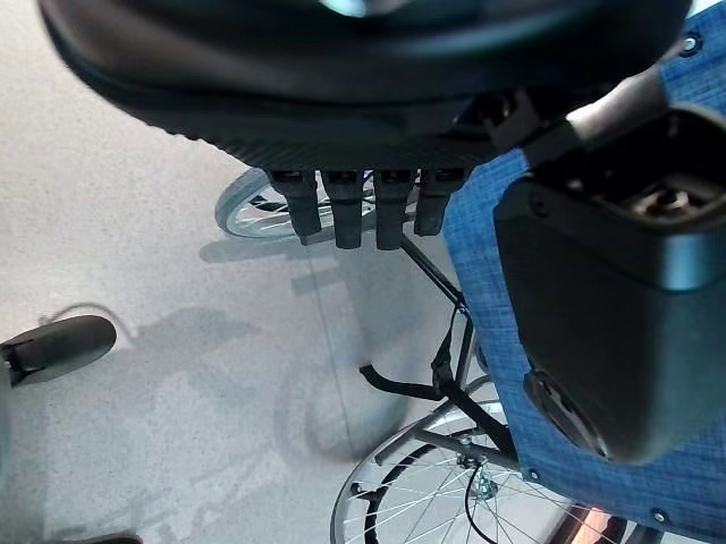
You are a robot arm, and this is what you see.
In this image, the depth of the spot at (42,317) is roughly 53 centimetres.
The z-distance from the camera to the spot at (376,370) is 78 centimetres.
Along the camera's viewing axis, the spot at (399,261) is 69 centimetres out.
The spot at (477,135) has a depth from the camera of 7 centimetres.
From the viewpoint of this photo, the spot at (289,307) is 66 centimetres away.
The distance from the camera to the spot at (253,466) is 75 centimetres.
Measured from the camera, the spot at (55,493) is 58 centimetres away.
